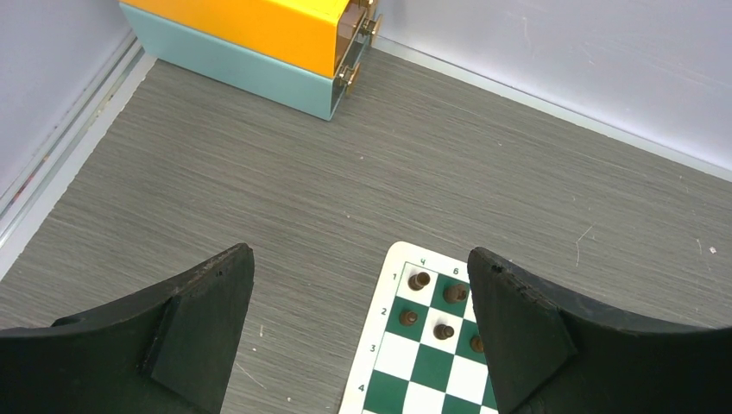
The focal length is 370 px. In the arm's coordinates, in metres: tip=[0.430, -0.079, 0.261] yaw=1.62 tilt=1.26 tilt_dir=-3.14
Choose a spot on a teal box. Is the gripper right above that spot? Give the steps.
Teal box: pixel (222, 60)
Going straight down, the gripper lands at: (327, 315)
Gap right in the image ≈ -0.124 m
Gap up in the image ≈ 0.254 m
Image right, in the arm's axes = (cos(yaw), sin(yaw)) = (cos(1.62), sin(1.62)) = (-0.049, 0.999)
Image up, in the arm's axes = (-sin(yaw), cos(yaw)) = (-0.999, -0.049)
Move = gap right × image right + gap up × image up = -0.124 × (-0.049, 0.999) + 0.254 × (-0.999, -0.049) = (-0.248, -0.136) m
New position = tip + move = (0.430, -0.079) + (-0.248, -0.136) = (0.182, -0.215) m
Distance to move = √((-0.248)² + (-0.136)²) = 0.283 m
Lined up (within 0.02 m)? 0.283 ≥ 0.02, so no
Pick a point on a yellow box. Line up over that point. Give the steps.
Yellow box: pixel (298, 30)
Going straight down, the gripper lands at: (327, 315)
Gap right in the image ≈ -0.041 m
Gap up in the image ≈ 0.225 m
Image right, in the arm's axes = (cos(yaw), sin(yaw)) = (cos(1.62), sin(1.62)) = (-0.049, 0.999)
Image up, in the arm's axes = (-sin(yaw), cos(yaw)) = (-0.999, -0.049)
Move = gap right × image right + gap up × image up = -0.041 × (-0.049, 0.999) + 0.225 × (-0.999, -0.049) = (-0.223, -0.052) m
New position = tip + move = (0.430, -0.079) + (-0.223, -0.052) = (0.207, -0.131) m
Distance to move = √((-0.223)² + (-0.052)²) = 0.229 m
Lined up to begin with (within 0.02 m)? 0.229 ≥ 0.02, so no
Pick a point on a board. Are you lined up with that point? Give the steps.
Board: pixel (418, 374)
Going straight down, the gripper lands at: (327, 315)
Gap right in the image ≈ 0.090 m
Gap up in the image ≈ -0.055 m
Image right, in the arm's axes = (cos(yaw), sin(yaw)) = (cos(1.62), sin(1.62)) = (-0.049, 0.999)
Image up, in the arm's axes = (-sin(yaw), cos(yaw)) = (-0.999, -0.049)
Move = gap right × image right + gap up × image up = 0.090 × (-0.049, 0.999) + (-0.055) × (-0.999, -0.049) = (0.051, 0.093) m
New position = tip + move = (0.430, -0.079) + (0.051, 0.093) = (0.481, 0.014) m
Distance to move = √(0.051² + 0.093²) = 0.106 m
Lined up (within 0.02 m)? 0.106 ≥ 0.02, so no
